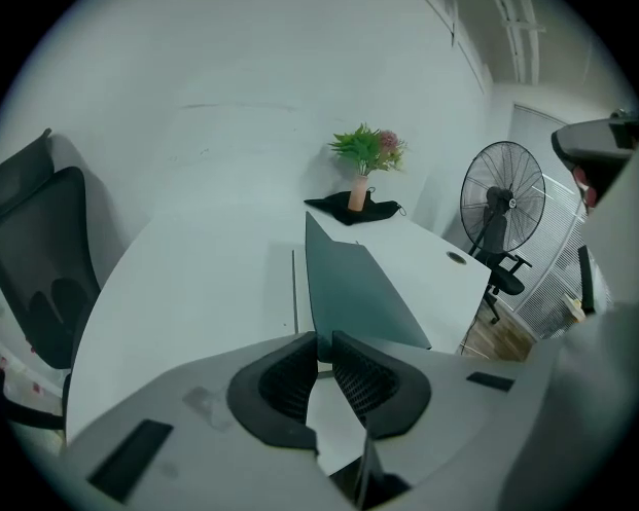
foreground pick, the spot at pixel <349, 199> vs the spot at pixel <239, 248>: The spot at pixel <239, 248>.
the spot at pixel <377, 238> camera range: 38.2 cm.
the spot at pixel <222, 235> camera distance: 29.5 cm.
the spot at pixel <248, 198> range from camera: 45.8 cm.
